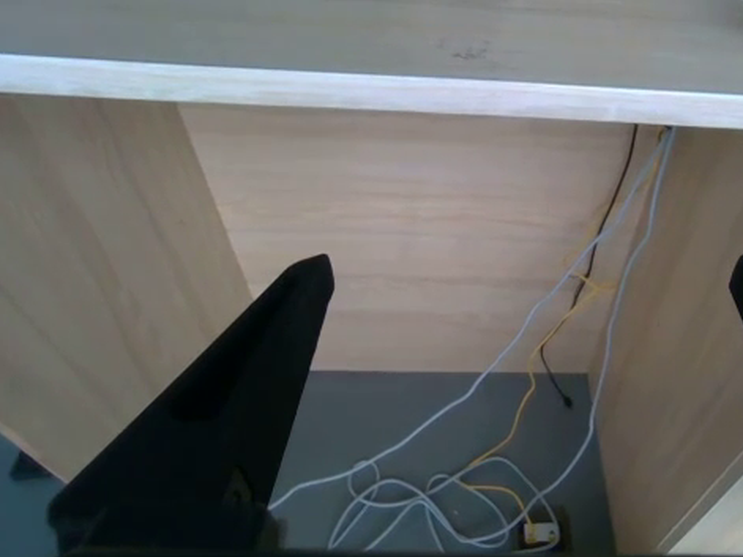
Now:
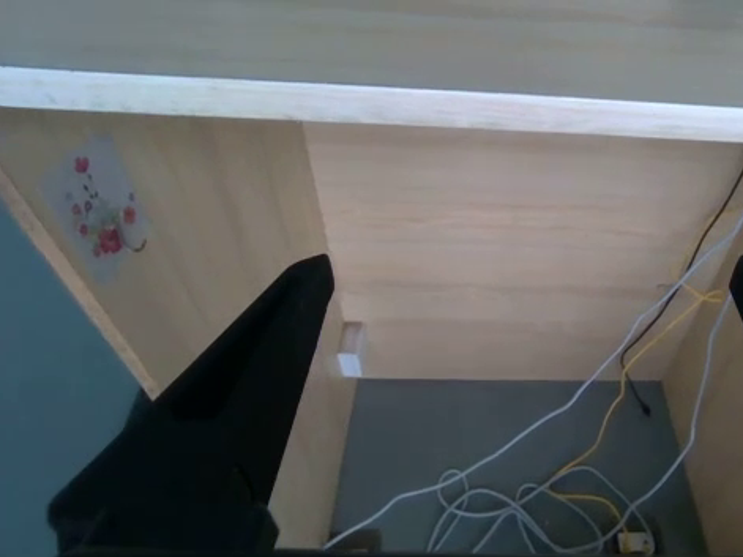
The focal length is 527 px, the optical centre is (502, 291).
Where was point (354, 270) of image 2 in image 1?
[253, 262]
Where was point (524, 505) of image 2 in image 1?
[433, 496]
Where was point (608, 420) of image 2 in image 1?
[527, 412]
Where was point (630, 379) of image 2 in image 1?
[550, 371]
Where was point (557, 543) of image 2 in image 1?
[462, 533]
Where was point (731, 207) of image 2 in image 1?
[620, 196]
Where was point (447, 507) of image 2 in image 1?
[355, 497]
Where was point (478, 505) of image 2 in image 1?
[387, 496]
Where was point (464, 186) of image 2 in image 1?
[349, 176]
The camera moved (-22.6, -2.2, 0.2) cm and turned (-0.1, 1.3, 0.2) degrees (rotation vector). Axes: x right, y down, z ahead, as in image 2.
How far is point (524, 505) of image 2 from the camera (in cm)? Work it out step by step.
Match in image 1: (433, 496)
Lens distortion: small
Corrected for the turn = (433, 496) rotated by (0.1, -1.3, -0.2) degrees = (422, 496)
Parallax in x = 422 - 524 = -102 px
Pixels from centre = 422 - 502 = -80 px
Depth = (focal length * move right - pixels from centre * move ahead) / parallax = (527 * (-22.6) - (-80) * 0.2) / (-102) = (-11910.2 - (-16)) / (-102) = -11894.2 / (-102) = 116.6 cm
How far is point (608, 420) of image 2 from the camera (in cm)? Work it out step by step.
Match in image 1: (527, 412)
Lens distortion: small
Corrected for the turn = (527, 412) rotated by (0.1, -1.3, -0.2) degrees = (515, 411)
Parallax in x = 515 - 608 = -93 px
Pixels from centre = 515 - 502 = 13 px
Depth = (focal length * move right - pixels from centre * move ahead) / parallax = (527 * (-22.6) - 13 * 0.2) / (-93) = (-11910.2 - 2.6) / (-93) = -11912.8 / (-93) = 128.1 cm
